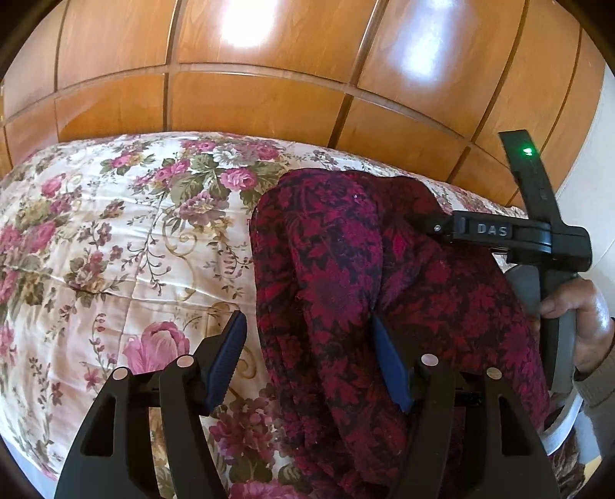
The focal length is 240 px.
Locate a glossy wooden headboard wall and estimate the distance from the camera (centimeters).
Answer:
(269, 96), 40.7 centimeters

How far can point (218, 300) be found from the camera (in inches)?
7.34

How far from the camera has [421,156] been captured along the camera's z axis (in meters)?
0.541

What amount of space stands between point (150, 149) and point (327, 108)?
364 mm

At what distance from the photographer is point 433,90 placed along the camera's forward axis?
0.396 metres

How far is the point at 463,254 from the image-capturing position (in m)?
0.159

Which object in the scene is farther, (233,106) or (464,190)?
(464,190)

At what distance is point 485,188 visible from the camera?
2.064ft

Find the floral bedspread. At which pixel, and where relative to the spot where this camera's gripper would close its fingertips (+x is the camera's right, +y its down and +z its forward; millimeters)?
(115, 238), offset (-202, -54, 61)

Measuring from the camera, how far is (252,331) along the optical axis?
177mm

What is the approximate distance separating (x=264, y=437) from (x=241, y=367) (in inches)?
2.15

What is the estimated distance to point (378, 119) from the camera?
0.463 m

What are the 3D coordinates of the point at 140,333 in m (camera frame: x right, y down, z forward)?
(-0.128, 0.060, 0.143)

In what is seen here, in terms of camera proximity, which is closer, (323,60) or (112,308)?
(112,308)

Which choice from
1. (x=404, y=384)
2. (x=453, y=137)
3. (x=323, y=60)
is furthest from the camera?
(x=453, y=137)

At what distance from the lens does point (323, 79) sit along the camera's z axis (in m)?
0.389

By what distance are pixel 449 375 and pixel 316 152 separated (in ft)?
1.426

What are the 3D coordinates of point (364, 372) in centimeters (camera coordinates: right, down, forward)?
(2.8, 5.5, 10.0)

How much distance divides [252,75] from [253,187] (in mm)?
284

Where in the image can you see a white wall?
(604, 192)
